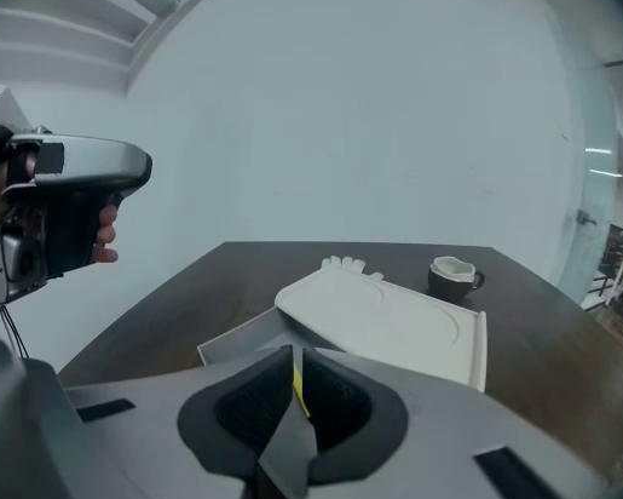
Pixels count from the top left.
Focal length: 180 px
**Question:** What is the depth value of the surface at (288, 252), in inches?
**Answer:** Approx. 25.9 inches

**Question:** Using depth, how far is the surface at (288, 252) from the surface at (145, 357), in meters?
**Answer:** Approx. 0.518 meters

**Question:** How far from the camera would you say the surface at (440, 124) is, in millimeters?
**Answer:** Approx. 562 millimeters

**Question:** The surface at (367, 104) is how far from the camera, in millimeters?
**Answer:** Approx. 568 millimeters

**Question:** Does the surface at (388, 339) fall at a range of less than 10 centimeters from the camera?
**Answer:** No

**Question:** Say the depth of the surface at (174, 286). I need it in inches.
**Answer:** Approx. 16.9 inches

